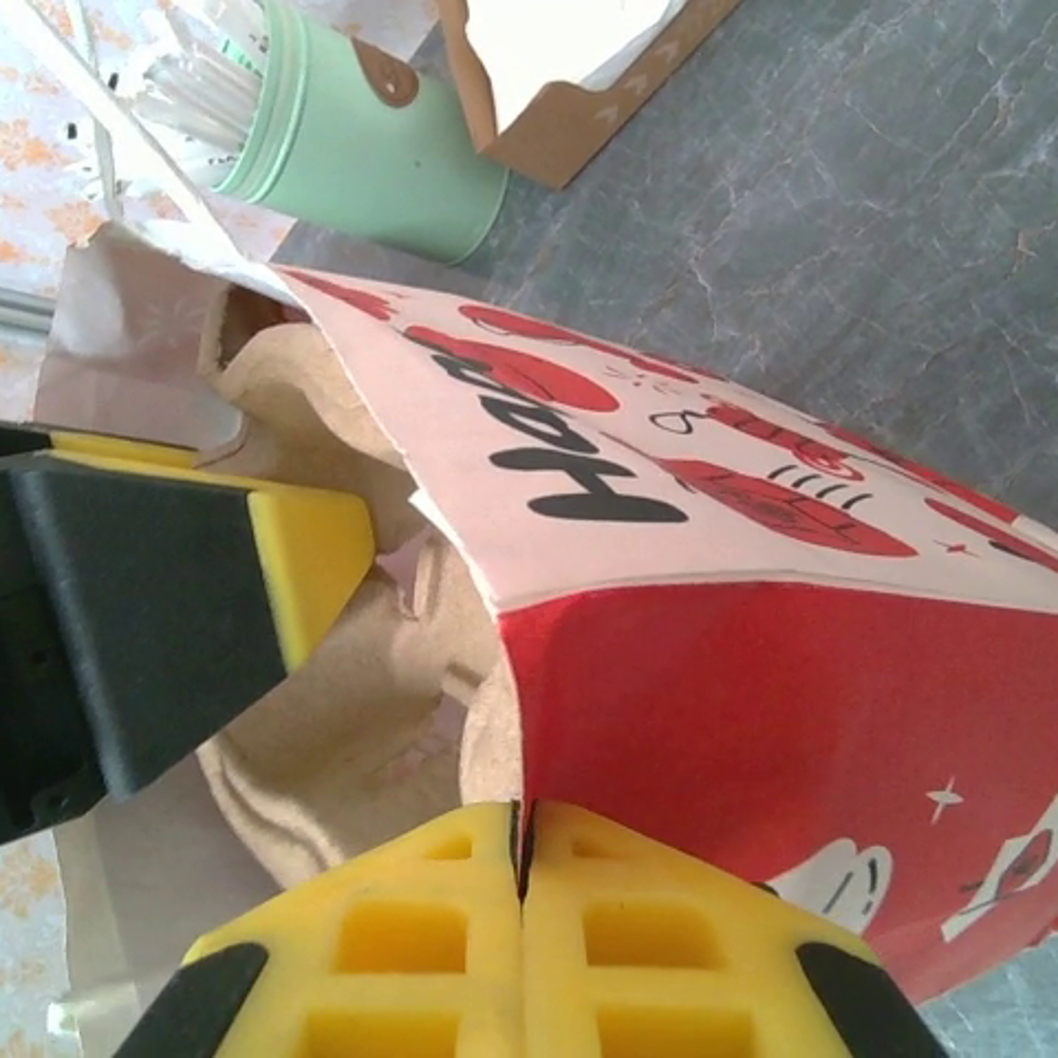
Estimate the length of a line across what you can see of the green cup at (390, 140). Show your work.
Physical size ~ 15.2 cm
Opposite edges: (260, 100), (506, 177)
Apparent size = sqrt((506 - 260)**2 + (177 - 100)**2) = 258 px
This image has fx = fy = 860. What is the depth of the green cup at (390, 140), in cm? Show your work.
Depth = focal length * physical size / apparent size = 860 * 15.2 / 258 = 50.7 cm
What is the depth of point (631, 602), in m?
0.083
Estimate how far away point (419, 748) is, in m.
0.186
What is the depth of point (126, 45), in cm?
63.4
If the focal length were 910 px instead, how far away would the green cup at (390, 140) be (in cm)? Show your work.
Depth = focal length * physical size / apparent size = 910 * 15.2 / 258 = 53.6 cm
